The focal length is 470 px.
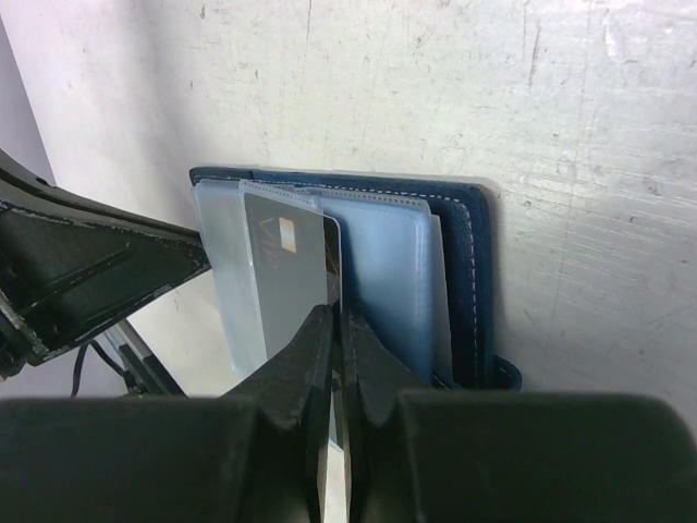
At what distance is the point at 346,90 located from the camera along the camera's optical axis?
12.7cm

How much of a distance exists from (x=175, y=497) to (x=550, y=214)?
85mm

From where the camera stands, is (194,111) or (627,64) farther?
(194,111)

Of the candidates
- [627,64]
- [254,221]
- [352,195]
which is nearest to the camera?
[627,64]

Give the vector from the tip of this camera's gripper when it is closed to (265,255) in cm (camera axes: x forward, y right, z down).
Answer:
(2.4, -2.7, -2.0)

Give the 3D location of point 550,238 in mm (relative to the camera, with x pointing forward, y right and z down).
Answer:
(95, 41, -5)

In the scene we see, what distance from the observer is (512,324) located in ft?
0.360

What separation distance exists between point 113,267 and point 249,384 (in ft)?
0.490

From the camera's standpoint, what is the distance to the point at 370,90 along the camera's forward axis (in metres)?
0.120

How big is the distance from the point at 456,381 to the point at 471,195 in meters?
0.048

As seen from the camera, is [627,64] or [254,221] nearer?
[627,64]

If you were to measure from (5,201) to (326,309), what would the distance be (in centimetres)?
13.5

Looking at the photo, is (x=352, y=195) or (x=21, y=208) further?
(x=21, y=208)

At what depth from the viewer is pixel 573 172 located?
0.087 m

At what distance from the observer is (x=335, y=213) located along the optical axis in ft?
0.439

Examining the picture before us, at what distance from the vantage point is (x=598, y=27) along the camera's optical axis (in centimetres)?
7.7

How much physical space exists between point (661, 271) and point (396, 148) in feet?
0.211

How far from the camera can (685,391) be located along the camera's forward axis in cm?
8.5

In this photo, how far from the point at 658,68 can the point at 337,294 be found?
0.098m

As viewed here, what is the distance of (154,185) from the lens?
11.07 inches

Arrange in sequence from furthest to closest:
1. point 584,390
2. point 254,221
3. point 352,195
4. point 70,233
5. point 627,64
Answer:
point 70,233, point 254,221, point 352,195, point 584,390, point 627,64

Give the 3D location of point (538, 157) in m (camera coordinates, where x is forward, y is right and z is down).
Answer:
(0.092, 0.037, -0.020)

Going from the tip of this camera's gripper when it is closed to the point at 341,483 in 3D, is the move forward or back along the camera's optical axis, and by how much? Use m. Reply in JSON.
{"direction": "forward", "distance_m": 0.064}

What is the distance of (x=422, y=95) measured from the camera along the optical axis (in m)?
0.108

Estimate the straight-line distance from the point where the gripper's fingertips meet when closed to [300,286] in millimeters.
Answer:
20

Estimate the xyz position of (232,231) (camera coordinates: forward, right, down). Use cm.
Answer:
(18.9, -4.6, -1.2)

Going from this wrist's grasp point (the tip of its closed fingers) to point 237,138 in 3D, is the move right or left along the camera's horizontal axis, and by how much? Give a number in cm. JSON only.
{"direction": "left", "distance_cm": 3.9}
